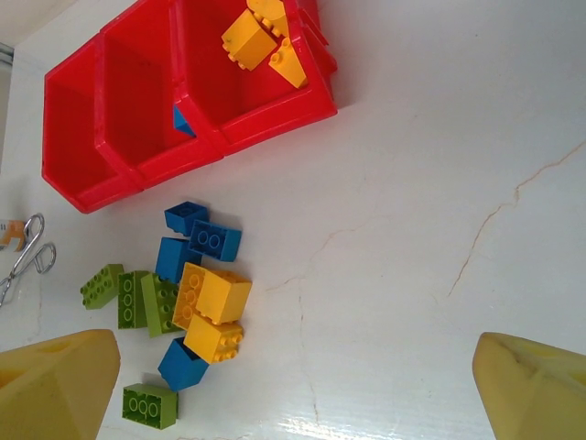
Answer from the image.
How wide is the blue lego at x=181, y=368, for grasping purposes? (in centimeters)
About 4 cm, judging by the image.
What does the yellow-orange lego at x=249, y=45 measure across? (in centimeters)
My estimate is 4 cm.
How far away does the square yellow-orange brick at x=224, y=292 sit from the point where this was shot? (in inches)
About 13 in from the camera.
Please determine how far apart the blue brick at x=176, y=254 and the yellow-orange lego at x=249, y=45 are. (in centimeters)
22 cm
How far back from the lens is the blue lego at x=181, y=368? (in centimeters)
Depth: 34 cm.
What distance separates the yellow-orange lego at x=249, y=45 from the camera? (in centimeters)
Approximately 35 cm.
